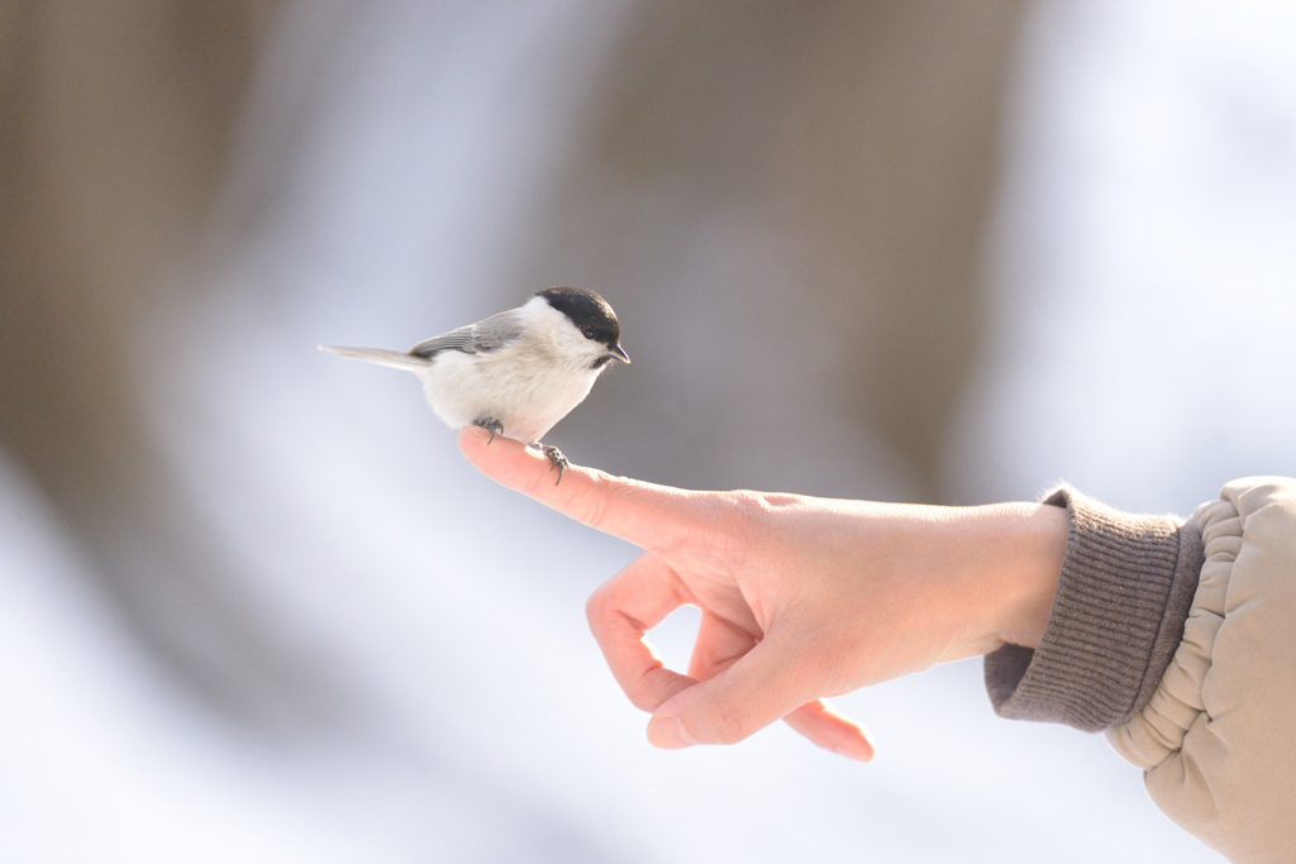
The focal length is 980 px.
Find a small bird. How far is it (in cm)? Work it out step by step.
Pixel: (514, 366)
Opposite edges: (322, 349), (619, 344)
Size in the image = √((619 − 322)² + (349 − 344)²) = 297 px
Real size ≈ 10.1 cm
Depth = focal length × real size ÷ size in the image = 980 × 10.1 ÷ 297 = 33.3 cm
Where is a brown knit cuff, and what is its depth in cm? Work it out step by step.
Pixel: (1101, 619)
Opposite edges: (1044, 717), (1165, 519)
Size in the image = √((1165 − 1044)² + (717 − 519)²) = 232 px
Real size ≈ 6.6 cm
Depth = focal length × real size ÷ size in the image = 980 × 6.6 ÷ 232 = 27.9 cm
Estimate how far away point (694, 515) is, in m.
0.293
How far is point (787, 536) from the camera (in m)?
0.286
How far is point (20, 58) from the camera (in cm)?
45.1
